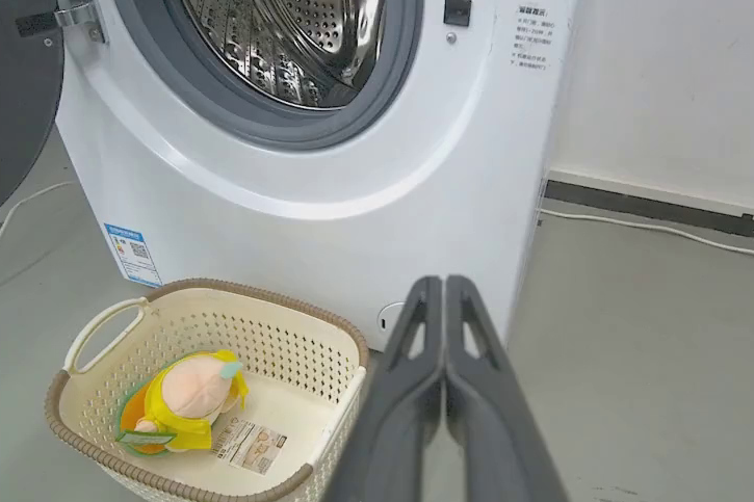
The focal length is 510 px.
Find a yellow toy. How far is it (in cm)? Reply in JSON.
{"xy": [172, 410], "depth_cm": 52.3}
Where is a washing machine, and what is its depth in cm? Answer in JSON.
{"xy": [288, 142], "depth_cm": 56.3}
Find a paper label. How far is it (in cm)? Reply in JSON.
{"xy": [251, 444], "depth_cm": 61.8}
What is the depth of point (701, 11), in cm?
80.1
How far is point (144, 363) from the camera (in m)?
0.611
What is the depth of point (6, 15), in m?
0.471
